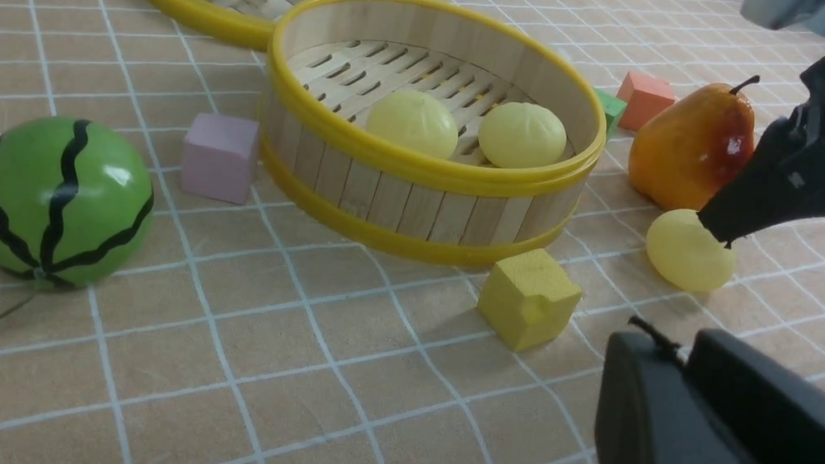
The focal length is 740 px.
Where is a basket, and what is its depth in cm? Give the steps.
Position in the image: (457, 213)
Endpoints: (272, 82), (584, 180)
Size in pixels = √((584 − 272)² + (180 − 82)²) = 327 px
True size ≈ 19.0 cm
Distance from the camera = focal length × true size / size in pixels = 740 × 19.0 / 327 = 43.0 cm
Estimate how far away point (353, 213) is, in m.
0.421
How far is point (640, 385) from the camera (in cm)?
9.9
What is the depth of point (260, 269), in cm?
39.1
